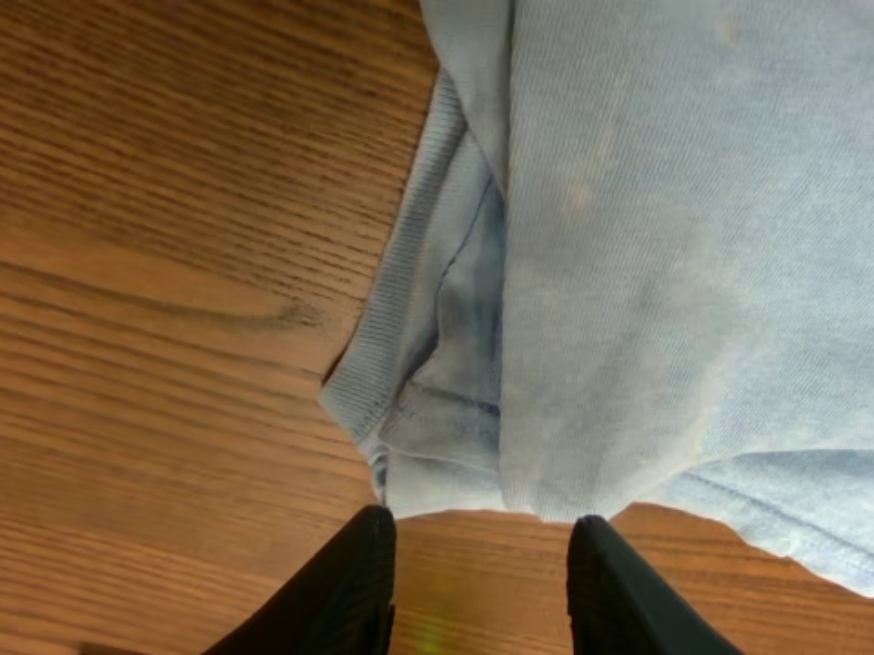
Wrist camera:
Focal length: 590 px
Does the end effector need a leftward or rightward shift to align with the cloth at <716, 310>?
Right
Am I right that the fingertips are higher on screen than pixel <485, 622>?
Yes
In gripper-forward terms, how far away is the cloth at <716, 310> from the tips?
Approx. 58 mm
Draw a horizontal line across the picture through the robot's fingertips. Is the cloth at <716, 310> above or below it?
Above
